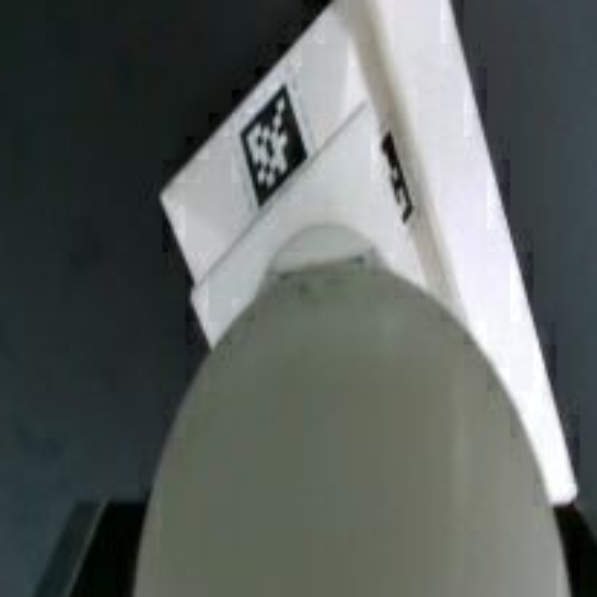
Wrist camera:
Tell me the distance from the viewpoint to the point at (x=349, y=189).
The estimated depth of the point at (x=349, y=189) from the camera is 12.3 cm.
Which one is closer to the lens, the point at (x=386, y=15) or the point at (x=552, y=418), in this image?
Comparing how far the point at (x=386, y=15) and the point at (x=552, y=418) are from the camera, the nearer is the point at (x=386, y=15).
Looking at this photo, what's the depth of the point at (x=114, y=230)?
In this image, the depth of the point at (x=114, y=230) is roughly 18.8 cm.
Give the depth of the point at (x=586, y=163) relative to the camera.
The distance from the camera to the point at (x=586, y=163) is 18.7 cm.
